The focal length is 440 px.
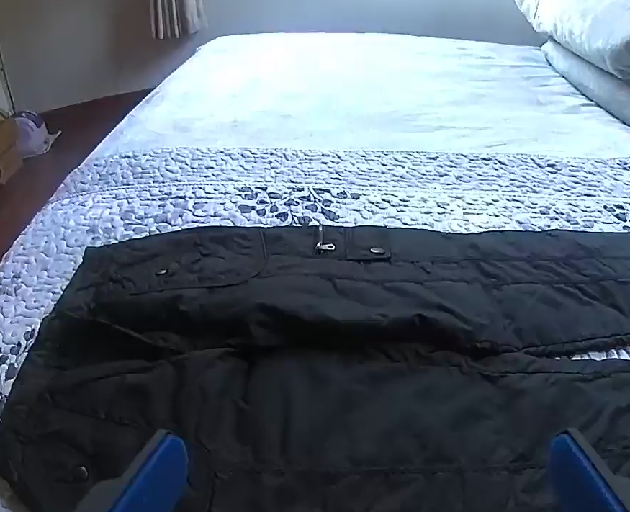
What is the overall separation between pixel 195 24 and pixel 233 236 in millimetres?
1633

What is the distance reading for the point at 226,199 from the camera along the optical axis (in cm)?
64.9

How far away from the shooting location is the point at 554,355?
393 mm

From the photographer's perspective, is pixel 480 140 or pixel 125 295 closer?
pixel 125 295

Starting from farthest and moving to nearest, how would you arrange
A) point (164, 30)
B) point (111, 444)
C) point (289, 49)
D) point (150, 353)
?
point (164, 30)
point (289, 49)
point (150, 353)
point (111, 444)

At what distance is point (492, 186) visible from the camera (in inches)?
26.24

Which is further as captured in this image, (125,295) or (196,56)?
(196,56)

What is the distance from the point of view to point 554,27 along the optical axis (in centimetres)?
104.6

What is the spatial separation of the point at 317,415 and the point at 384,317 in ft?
0.363

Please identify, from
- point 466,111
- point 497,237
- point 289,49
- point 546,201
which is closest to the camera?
point 497,237

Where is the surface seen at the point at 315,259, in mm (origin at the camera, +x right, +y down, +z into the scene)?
(0, 4, 499)

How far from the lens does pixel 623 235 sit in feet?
1.720

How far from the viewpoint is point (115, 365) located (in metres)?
0.383

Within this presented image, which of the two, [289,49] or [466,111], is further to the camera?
[289,49]

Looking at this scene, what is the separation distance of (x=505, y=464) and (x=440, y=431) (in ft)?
0.204

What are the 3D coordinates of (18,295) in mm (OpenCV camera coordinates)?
(-420, 39, 519)

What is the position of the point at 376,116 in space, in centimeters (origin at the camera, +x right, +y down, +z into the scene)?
(12.3, -29.8, 90.0)

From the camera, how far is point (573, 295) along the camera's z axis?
0.440 metres

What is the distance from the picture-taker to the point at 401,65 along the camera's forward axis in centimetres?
115.6

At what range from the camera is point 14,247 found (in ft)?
2.026

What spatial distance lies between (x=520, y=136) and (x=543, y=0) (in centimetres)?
69.6

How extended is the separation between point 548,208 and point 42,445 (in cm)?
71.8

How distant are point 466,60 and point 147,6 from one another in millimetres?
1531
